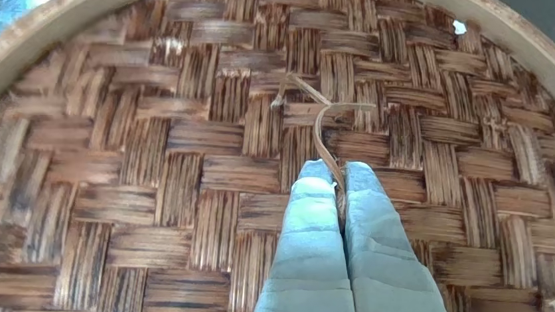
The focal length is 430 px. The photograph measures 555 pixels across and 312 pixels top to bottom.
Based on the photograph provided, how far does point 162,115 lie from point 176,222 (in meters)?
0.044

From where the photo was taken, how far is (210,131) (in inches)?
6.61

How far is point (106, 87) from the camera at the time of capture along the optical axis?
177mm

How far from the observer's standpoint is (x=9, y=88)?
0.176 m

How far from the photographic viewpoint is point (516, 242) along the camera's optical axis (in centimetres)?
15.5

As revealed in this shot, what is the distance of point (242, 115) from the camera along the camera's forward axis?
17.2cm

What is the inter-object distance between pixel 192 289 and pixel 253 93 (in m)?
0.079

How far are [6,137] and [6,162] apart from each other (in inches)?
0.41

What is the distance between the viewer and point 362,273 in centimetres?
8.5

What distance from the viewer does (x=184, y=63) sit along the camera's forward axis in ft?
0.603

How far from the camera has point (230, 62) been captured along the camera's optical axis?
0.604 feet

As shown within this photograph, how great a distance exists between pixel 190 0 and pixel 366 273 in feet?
0.515

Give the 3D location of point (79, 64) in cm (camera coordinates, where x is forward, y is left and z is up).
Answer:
(18.3, 8.0, 3.7)

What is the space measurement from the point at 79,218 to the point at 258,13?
0.371ft

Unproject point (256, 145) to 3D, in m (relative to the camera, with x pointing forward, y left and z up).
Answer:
(0.166, 0.008, 0.004)

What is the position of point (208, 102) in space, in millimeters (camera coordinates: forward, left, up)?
(174, 27, 21)

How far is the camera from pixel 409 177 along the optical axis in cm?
16.4

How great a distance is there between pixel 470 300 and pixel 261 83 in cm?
11.4
